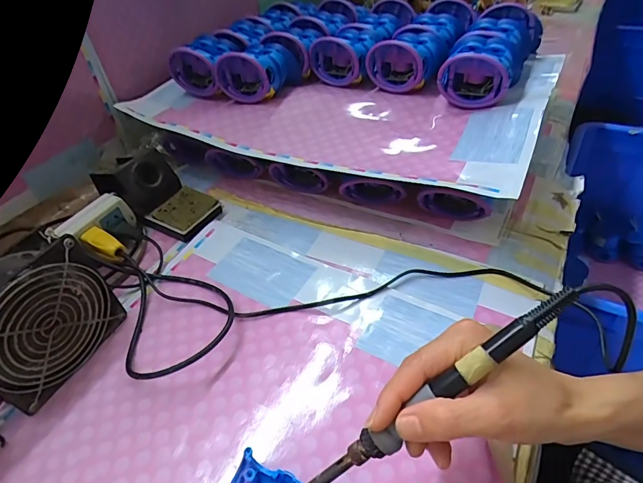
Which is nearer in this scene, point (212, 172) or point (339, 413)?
point (339, 413)

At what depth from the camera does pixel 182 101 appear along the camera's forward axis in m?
0.621

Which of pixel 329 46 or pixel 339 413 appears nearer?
pixel 339 413

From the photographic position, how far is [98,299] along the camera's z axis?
0.401m

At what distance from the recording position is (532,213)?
491mm

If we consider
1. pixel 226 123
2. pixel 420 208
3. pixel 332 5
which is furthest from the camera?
pixel 332 5

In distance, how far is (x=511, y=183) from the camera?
1.319ft

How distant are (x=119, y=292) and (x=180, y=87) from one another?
333mm

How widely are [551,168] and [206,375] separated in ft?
1.592

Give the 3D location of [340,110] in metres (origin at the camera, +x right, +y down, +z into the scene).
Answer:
(0.026, -0.176, 0.561)

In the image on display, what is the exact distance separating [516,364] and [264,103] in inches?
18.55

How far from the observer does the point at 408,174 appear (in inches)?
17.45

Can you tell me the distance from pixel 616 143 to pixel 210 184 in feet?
2.557

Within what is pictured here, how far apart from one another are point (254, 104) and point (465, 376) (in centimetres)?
47.2

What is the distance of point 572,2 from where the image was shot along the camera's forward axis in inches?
40.56

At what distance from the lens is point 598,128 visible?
2.741ft

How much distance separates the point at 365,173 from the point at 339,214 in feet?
0.294

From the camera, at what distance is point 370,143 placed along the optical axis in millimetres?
505

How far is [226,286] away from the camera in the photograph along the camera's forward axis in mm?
456

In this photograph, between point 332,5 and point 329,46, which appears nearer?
point 329,46

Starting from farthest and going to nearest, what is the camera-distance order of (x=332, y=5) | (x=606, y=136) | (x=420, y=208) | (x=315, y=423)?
(x=606, y=136) → (x=332, y=5) → (x=420, y=208) → (x=315, y=423)

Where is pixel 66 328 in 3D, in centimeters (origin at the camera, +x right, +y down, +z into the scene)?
(-23.1, 7.9, 37.7)

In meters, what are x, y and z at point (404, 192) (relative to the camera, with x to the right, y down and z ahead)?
(0.099, -0.058, 0.495)
